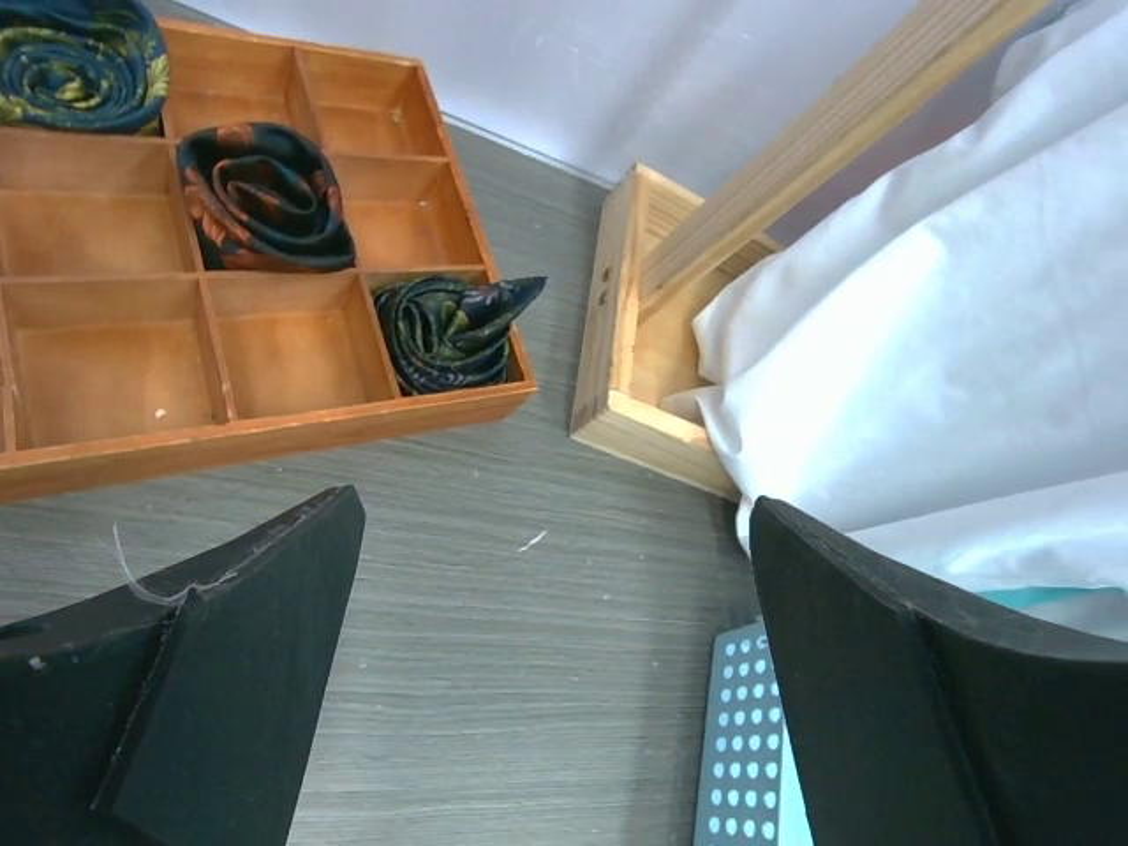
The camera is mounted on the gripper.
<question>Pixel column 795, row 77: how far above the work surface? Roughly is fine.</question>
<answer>Its height is 15 cm.</answer>
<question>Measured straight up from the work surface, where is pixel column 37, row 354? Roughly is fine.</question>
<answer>It's 0 cm up.</answer>
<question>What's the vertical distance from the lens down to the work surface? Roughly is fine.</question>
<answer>It's 39 cm up.</answer>
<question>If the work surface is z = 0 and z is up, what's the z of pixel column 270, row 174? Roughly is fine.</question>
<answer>It's 5 cm up.</answer>
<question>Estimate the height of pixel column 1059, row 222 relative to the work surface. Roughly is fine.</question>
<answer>It's 25 cm up.</answer>
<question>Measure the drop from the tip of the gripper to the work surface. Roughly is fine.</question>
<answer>I'd estimate 26 cm.</answer>
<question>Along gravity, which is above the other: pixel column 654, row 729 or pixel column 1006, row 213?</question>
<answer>It's pixel column 1006, row 213.</answer>
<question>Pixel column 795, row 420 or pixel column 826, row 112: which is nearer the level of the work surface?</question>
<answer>It's pixel column 795, row 420.</answer>
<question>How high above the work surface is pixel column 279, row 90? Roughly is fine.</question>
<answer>Its height is 2 cm.</answer>
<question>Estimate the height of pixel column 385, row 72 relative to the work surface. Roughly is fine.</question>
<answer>Its height is 4 cm.</answer>
